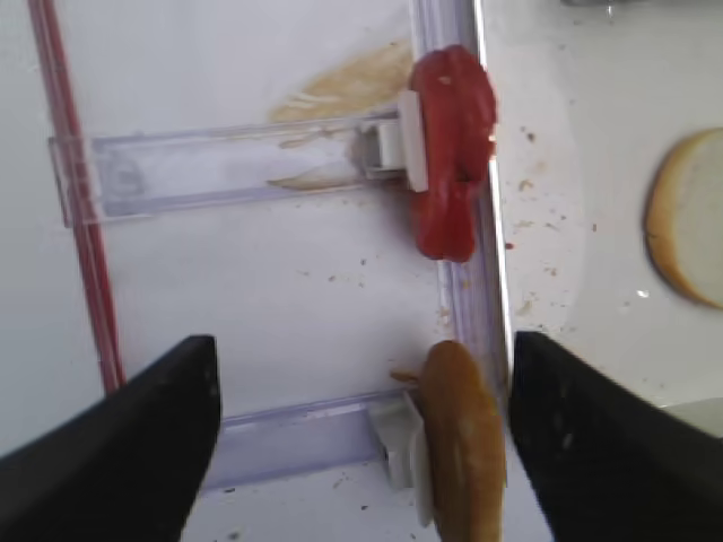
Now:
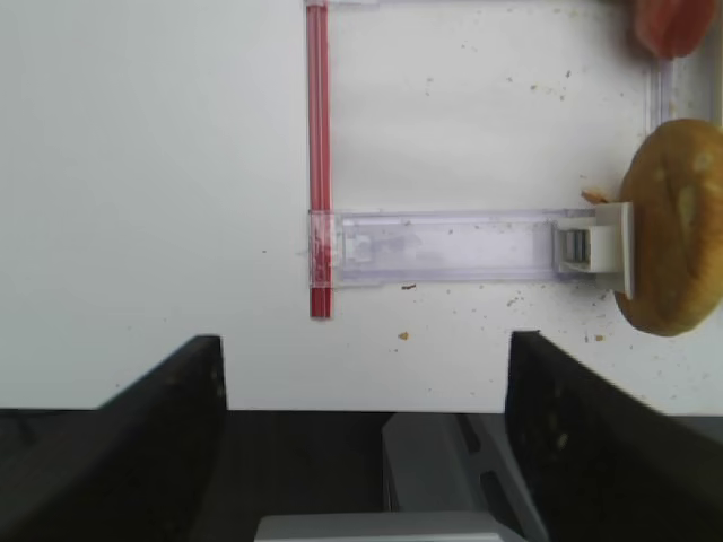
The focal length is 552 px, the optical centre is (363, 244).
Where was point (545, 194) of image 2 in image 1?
[355, 380]
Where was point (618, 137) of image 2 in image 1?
[418, 315]
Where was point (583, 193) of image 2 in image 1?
[391, 373]
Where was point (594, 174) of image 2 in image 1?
[400, 353]
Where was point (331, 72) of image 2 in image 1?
[110, 289]
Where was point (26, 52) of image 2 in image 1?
out of view
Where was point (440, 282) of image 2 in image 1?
[261, 481]
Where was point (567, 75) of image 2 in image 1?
[362, 263]
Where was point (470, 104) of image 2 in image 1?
[268, 303]
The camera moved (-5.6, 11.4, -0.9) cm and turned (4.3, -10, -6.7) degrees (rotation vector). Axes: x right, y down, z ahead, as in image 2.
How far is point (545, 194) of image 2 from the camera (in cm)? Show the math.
Same point in image 1: (355, 380)
Lens distortion: small
Corrected for the turn = (355, 380) rotated by (-4.3, 10, 6.7) degrees = (434, 430)
Shift in y = 430 - 194 = 236 px
Pixels from centre = 430 - 244 = 186 px
Depth = (focal length × move down - pixels from centre × move ahead) / shift = (552 × 11.4 - 186 × (-0.9)) / 236 = (6292.8 - (-167.4)) / 236 = 6460.2 / 236 = 27.4 cm
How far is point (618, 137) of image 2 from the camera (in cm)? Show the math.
Same point in image 1: (418, 315)
Lens distortion: small
Corrected for the turn = (418, 315) rotated by (-4.3, 10, 6.7) degrees = (508, 373)
Shift in y = 373 - 137 = 236 px
Pixels from centre = 373 - 244 = 129 px
Depth = (focal length × move down - pixels from centre × move ahead) / shift = (552 × 11.4 - 129 × (-0.9)) / 236 = (6292.8 - (-116.1)) / 236 = 6408.9 / 236 = 27.2 cm
